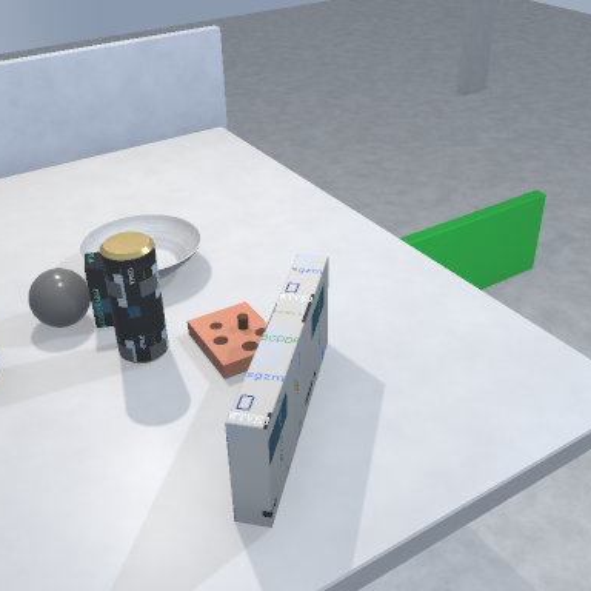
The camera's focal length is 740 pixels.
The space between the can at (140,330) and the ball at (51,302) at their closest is 5.5 centimeters.
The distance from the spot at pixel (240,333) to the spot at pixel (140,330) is 10.6 centimeters.
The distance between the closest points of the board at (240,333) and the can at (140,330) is 2.6 centimeters.
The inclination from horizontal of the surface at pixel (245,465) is 90°.
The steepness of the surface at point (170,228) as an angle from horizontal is 47°.
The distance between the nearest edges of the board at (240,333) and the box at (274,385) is 0.8 centimeters.
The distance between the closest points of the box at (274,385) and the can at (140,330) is 13.4 centimeters.
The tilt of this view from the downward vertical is 57°.
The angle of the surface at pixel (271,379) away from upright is 90°.
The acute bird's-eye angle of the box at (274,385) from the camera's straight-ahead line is 13°.
